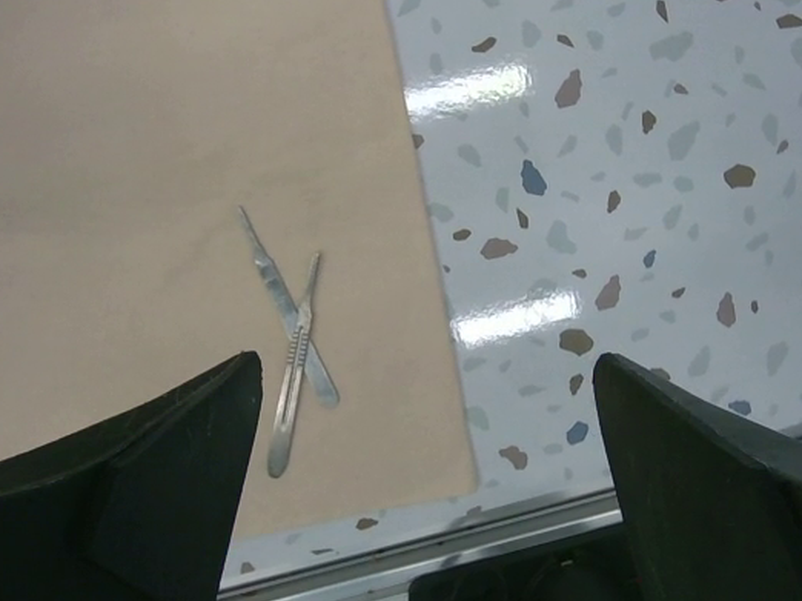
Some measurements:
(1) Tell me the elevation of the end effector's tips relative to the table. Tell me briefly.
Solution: The fingertips are 0.202 meters off the table.
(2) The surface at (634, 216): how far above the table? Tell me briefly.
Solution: Relative to the table, the height of the surface at (634, 216) is 0.000 meters.
